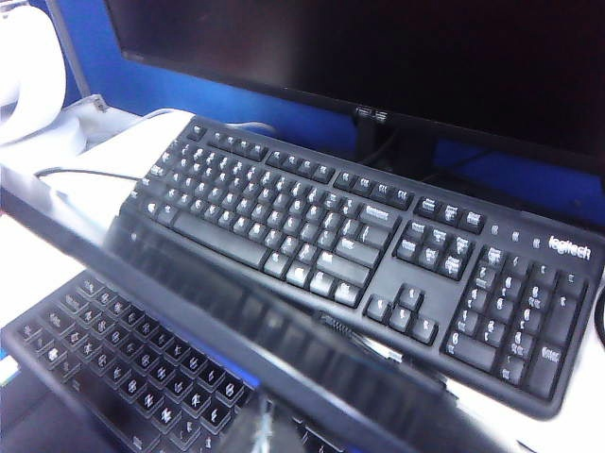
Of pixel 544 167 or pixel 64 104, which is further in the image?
pixel 64 104

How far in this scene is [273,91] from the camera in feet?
1.286

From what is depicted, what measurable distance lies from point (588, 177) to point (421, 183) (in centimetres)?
17.2

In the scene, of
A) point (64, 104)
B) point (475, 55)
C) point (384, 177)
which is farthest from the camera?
point (64, 104)

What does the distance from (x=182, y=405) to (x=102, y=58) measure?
0.682 metres

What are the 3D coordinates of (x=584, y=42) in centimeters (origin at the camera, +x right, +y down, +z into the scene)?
(15.4, -10.1, 23.9)

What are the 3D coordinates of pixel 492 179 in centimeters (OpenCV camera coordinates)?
(20.2, -5.0, 47.1)

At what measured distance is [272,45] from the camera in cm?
36.1

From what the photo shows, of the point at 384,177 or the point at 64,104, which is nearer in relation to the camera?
the point at 384,177

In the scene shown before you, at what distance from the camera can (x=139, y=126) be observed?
63.1 cm

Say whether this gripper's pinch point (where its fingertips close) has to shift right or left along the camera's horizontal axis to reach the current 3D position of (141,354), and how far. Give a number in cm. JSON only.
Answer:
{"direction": "left", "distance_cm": 11.5}

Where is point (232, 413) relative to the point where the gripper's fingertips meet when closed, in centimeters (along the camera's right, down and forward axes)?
(-4.1, 8.8, 19.0)

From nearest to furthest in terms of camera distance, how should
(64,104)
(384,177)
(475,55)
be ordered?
(475,55) < (384,177) < (64,104)

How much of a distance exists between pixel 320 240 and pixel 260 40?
0.179 metres

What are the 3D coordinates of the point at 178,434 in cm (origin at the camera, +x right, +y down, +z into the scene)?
(-8.3, 13.4, 27.7)

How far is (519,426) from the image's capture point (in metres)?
0.291

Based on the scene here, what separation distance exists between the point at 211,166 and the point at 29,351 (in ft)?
0.773

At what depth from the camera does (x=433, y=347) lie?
322 millimetres

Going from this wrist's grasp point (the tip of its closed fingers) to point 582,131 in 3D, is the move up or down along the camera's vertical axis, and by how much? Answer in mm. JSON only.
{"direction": "up", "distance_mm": 95}

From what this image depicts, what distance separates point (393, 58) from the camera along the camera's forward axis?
1.007 feet

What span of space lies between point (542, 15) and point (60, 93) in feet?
1.985

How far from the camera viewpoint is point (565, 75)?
0.254 m

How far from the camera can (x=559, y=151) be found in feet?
0.928

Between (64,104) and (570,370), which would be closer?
(570,370)

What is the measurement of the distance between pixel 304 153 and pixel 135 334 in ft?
0.765

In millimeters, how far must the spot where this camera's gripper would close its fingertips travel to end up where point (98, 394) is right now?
258

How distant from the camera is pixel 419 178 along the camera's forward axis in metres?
0.415
